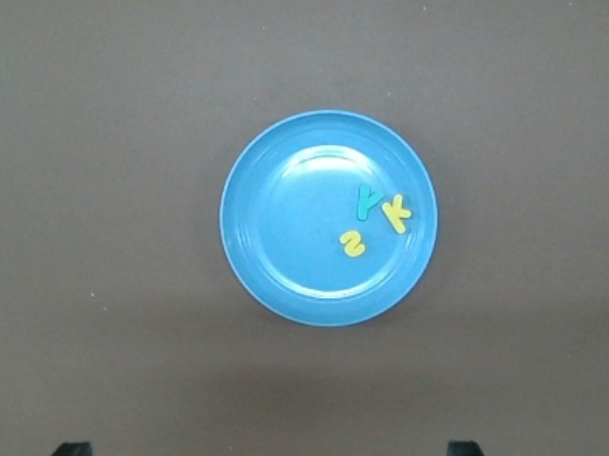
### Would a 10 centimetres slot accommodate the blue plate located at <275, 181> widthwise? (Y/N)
N

